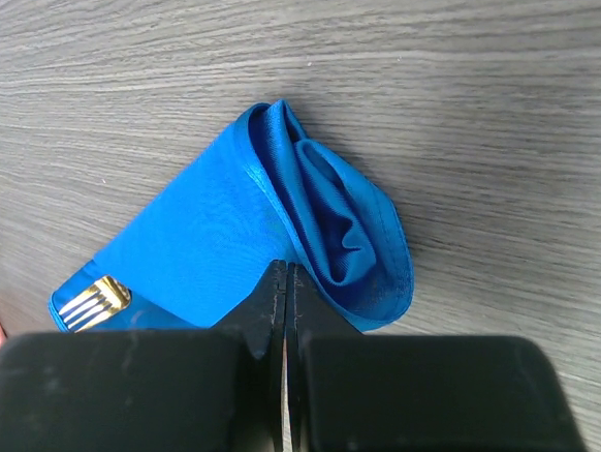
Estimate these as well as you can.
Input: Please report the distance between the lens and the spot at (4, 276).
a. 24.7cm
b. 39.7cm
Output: b
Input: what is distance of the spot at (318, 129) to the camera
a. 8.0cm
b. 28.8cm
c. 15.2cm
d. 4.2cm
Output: c
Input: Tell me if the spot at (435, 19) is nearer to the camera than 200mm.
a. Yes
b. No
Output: a
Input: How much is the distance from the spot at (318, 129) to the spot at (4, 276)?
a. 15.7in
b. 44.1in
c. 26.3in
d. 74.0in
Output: a
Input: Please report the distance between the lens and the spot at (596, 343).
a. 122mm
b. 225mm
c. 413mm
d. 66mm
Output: a
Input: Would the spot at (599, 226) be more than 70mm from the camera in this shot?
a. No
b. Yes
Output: b
